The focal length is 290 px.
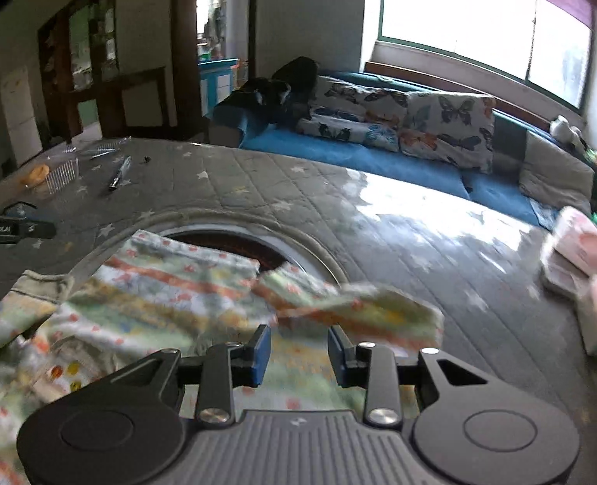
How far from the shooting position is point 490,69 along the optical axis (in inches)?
69.23

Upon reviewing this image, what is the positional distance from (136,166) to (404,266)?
1.571ft

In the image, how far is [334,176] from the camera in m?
0.440

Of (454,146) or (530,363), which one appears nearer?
(530,363)

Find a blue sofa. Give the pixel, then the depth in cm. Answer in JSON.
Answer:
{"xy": [376, 156], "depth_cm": 137.1}

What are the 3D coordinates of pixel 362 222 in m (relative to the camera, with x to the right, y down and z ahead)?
(0.077, -0.024, 0.345)

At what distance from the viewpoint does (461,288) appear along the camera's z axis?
0.862 feet

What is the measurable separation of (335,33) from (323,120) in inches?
27.92

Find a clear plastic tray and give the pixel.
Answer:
(61, 175)

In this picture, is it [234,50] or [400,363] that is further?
[234,50]

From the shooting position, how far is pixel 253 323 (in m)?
0.219

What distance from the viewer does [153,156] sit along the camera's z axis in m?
0.501

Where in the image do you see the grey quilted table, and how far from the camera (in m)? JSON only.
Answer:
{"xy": [260, 187], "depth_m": 0.401}

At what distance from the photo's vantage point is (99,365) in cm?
17.5

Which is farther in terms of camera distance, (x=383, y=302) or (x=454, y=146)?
(x=454, y=146)

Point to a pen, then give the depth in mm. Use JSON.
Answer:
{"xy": [119, 175], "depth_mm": 424}

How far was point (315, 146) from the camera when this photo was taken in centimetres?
141.4

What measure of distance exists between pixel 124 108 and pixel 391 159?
2.775 metres

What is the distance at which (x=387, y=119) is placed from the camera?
1543mm

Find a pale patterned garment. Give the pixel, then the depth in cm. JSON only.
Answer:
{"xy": [174, 299], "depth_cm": 23.8}

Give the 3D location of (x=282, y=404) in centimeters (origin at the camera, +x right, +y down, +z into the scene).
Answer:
(-1.0, 10.6, 16.9)

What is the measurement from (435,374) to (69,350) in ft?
0.870
